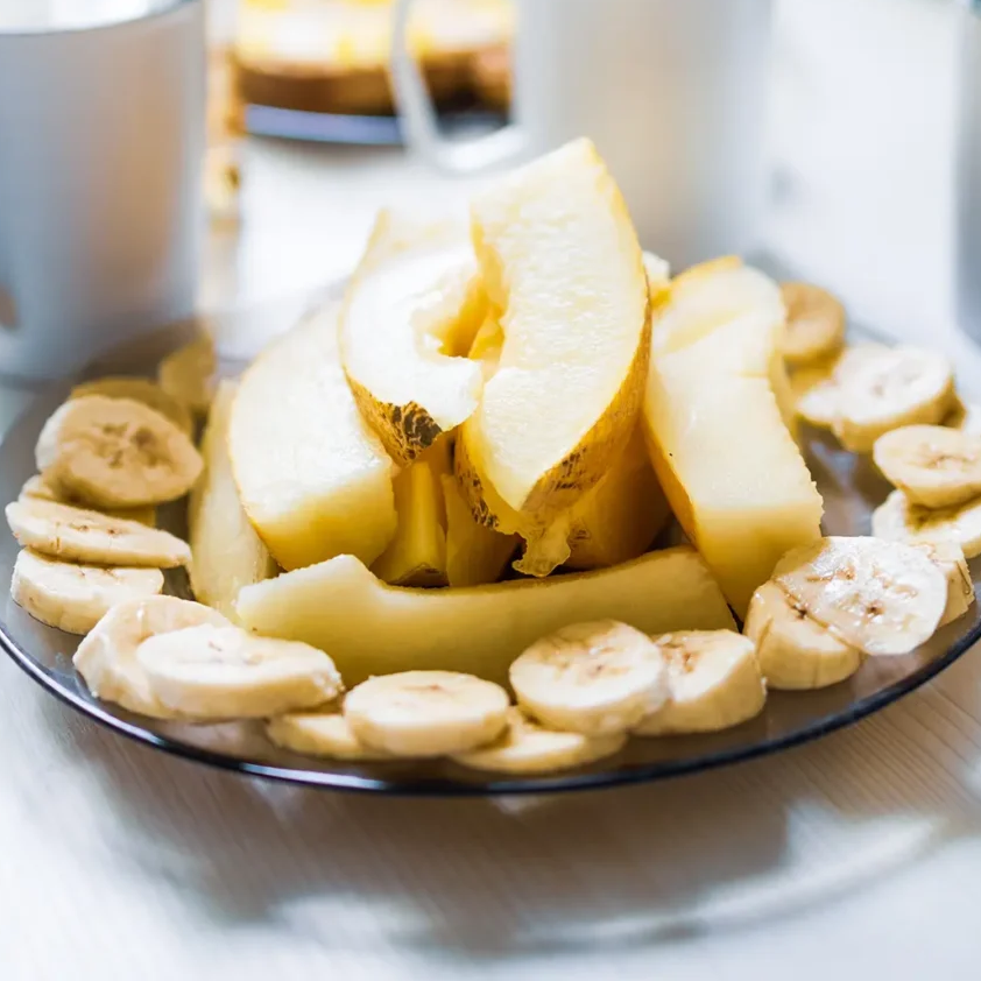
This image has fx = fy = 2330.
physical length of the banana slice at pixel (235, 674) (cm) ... 4.1
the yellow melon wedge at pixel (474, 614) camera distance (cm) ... 50.9
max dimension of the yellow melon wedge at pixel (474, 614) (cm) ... 10.5
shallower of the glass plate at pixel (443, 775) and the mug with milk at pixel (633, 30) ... glass plate
